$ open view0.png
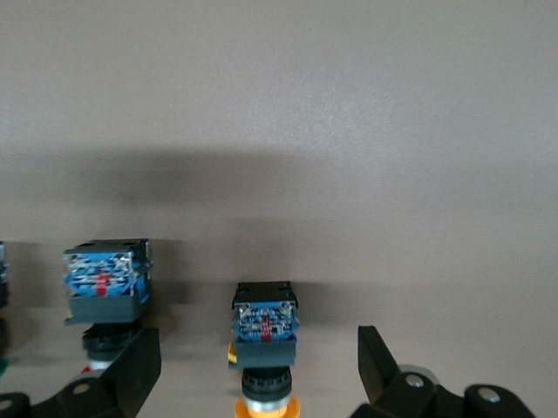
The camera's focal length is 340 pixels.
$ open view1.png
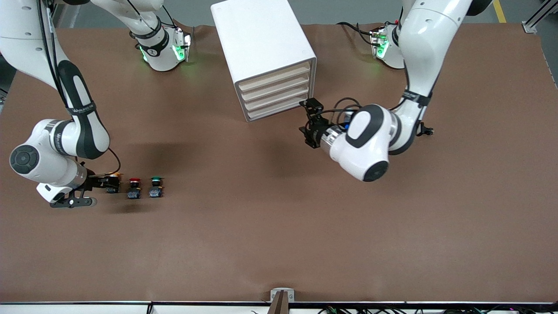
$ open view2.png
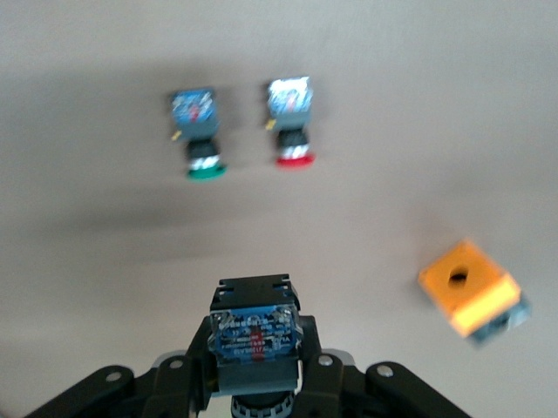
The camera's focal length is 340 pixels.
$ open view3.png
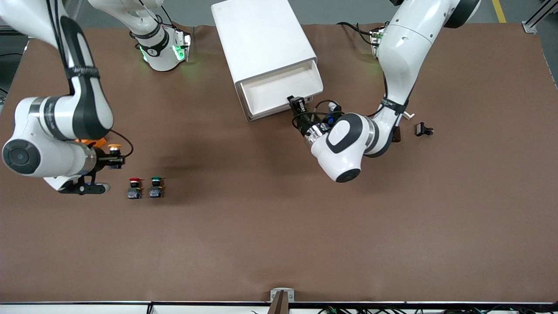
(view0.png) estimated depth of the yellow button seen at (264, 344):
7.3 inches
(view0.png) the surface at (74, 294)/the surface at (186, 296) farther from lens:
The surface at (186, 296)
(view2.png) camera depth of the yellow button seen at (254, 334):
5.3 inches
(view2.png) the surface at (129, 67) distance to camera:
11.5 inches
